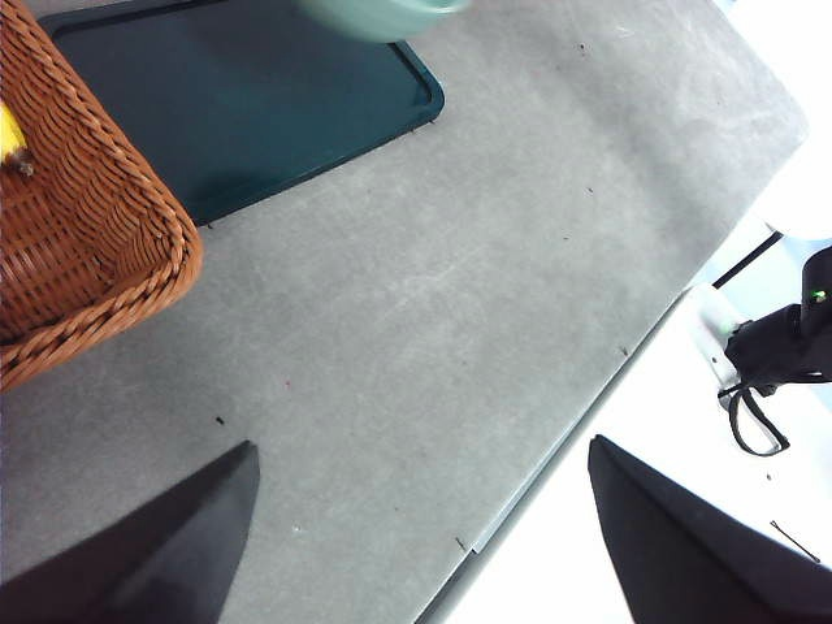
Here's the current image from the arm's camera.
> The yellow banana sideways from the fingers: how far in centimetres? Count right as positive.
-20.0
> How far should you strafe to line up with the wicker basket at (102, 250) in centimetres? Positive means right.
-17.4
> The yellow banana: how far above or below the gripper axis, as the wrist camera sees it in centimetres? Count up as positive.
4.2
